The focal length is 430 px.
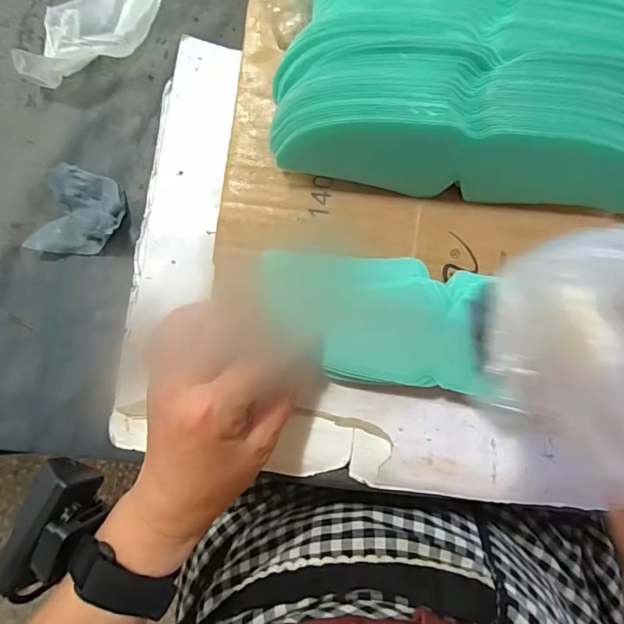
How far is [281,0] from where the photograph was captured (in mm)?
271

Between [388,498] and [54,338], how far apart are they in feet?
0.974

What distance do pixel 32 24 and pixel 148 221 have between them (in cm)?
17.6

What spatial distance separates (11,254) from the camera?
1.027 feet

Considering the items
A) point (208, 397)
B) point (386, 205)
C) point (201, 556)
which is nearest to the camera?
point (208, 397)

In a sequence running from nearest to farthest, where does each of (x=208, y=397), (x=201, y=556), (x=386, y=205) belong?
(x=208, y=397), (x=386, y=205), (x=201, y=556)

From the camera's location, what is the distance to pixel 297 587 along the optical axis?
1.018ft

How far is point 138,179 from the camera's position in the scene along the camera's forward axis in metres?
0.313

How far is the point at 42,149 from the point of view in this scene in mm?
313

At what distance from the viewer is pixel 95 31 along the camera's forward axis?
31.2 centimetres

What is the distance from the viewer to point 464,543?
0.340 m

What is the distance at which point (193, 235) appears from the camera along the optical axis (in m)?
0.315

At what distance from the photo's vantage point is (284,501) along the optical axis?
0.413 meters

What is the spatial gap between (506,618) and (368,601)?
9.6cm

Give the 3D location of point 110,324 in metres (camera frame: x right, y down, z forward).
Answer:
(-0.148, 0.008, 0.320)

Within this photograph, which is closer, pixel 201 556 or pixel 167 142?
pixel 167 142

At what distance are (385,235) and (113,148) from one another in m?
0.211

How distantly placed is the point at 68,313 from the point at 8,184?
0.104 m

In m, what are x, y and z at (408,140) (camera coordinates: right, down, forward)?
(0.063, -0.113, 0.274)

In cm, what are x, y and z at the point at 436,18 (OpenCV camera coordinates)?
(7.5, -17.6, 24.5)

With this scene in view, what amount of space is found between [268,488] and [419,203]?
1.018ft

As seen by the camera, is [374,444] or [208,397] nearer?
[208,397]
